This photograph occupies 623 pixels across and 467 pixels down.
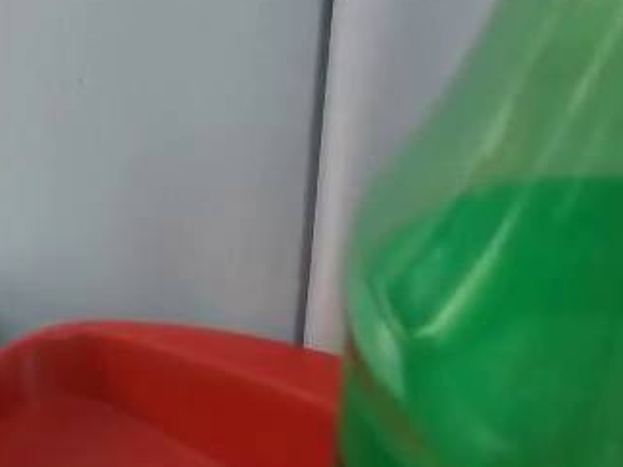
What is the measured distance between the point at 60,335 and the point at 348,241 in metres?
0.097

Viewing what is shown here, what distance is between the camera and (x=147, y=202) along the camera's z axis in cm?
31.5

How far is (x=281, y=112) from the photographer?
0.920 ft

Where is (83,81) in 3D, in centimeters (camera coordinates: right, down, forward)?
(-5.9, -4.0, 30.5)

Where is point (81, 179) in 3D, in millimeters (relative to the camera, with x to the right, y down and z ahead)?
(-63, -15, 323)

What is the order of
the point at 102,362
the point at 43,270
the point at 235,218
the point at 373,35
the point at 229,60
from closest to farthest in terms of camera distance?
the point at 373,35
the point at 229,60
the point at 235,218
the point at 102,362
the point at 43,270

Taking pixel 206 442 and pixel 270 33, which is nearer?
pixel 270 33

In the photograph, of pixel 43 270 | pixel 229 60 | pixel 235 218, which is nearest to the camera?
pixel 229 60

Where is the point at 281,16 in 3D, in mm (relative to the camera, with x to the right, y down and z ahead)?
(-7, -48, 269)

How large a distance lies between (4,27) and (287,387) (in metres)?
0.120

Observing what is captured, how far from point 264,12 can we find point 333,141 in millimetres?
33

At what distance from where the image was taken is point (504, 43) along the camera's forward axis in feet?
0.815

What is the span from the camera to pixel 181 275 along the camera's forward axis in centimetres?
32.2

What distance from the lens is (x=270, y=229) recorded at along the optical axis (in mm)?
300

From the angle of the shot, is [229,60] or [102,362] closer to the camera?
[229,60]

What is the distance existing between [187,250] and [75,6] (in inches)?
2.73

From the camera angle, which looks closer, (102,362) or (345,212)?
(345,212)

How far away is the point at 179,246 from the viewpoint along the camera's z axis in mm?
317

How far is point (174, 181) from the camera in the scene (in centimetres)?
30.7

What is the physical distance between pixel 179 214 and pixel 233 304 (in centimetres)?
2.9

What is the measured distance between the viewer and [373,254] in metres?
0.282

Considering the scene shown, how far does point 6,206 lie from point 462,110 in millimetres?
149

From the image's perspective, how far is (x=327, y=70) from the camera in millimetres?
270
